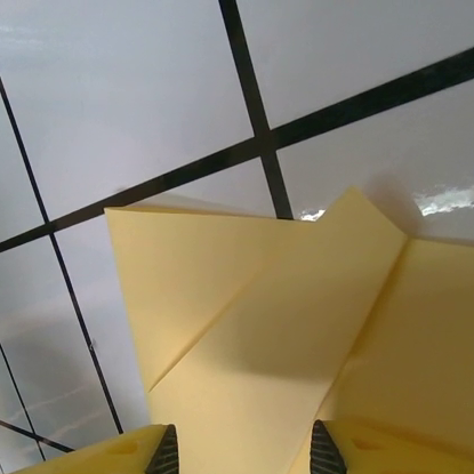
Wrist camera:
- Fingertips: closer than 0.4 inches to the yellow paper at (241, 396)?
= no
